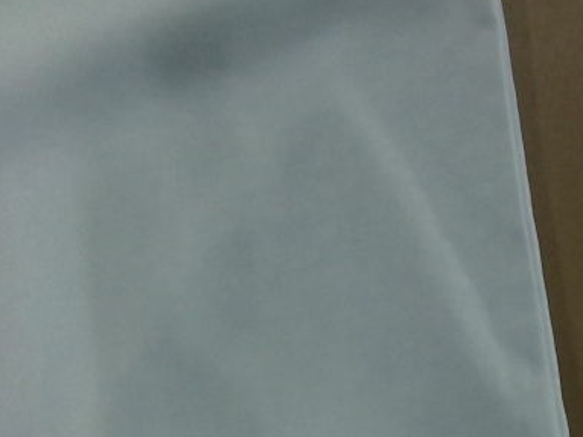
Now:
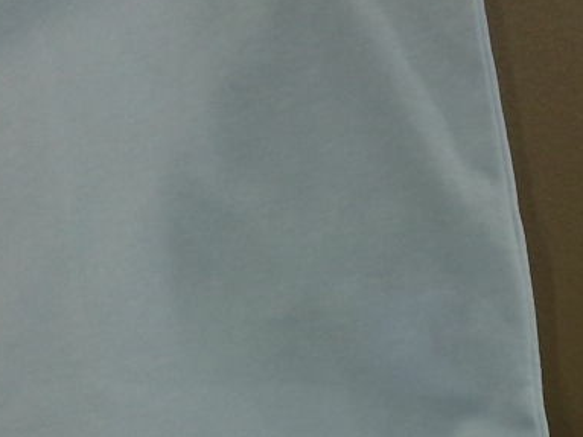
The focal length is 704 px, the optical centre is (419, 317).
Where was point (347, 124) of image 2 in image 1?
[367, 292]
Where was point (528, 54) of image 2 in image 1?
[574, 224]
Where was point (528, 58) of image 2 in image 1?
[574, 229]
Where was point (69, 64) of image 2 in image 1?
[43, 205]
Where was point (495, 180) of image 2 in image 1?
[535, 366]
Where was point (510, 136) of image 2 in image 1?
[552, 315]
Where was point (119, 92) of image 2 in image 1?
[101, 240]
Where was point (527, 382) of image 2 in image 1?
out of view
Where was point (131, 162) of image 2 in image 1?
[114, 322]
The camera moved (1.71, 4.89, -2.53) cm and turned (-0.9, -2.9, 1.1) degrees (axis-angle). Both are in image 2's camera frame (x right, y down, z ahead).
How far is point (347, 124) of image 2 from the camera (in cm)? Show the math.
Same point in image 1: (367, 292)
Lens distortion: small
Without the rotation = (367, 292) rotated by (0.9, 2.9, -1.1) degrees = (402, 282)
Disparity in y = 282 - 124 = 158 px
Pixels from centre = 282 - 317 = -35 px
Depth = (focal length × move down - pixels from centre × move ahead) / disparity = (704 × 4.89 - (-35) × (-2.53)) / 158 = (3442.56 - 88.55) / 158 = 3354.01 / 158 = 21.2 cm
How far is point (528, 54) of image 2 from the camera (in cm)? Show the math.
Same point in image 1: (574, 224)
Lens distortion: small
Without the rotation = (574, 224) rotated by (0.9, 2.9, -1.1) degrees = (610, 208)
Disparity in y = 208 - 54 = 154 px
Pixels from centre = 208 - 317 = -109 px
Depth = (focal length × move down - pixels from centre × move ahead) / disparity = (704 × 4.89 - (-109) × (-2.53)) / 154 = (3442.56 - 275.77) / 154 = 3166.79 / 154 = 20.6 cm
